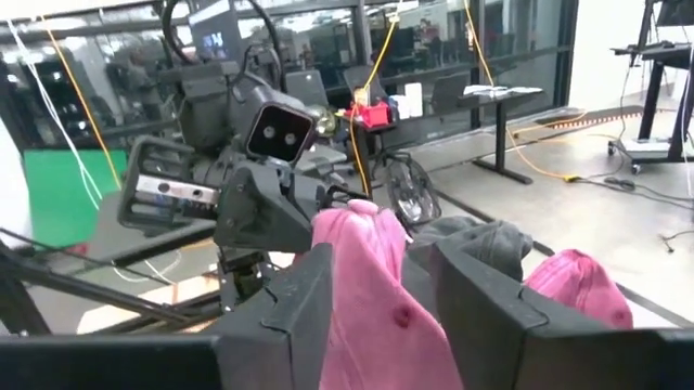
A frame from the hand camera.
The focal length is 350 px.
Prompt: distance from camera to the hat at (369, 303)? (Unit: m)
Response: 0.143 m

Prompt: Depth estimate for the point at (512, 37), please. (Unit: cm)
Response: 448.3 cm

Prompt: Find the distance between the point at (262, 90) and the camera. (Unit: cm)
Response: 27.5 cm

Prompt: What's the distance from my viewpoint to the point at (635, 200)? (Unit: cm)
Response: 259.0 cm

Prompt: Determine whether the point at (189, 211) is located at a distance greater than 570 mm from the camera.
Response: no

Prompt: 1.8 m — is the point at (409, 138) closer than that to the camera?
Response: no

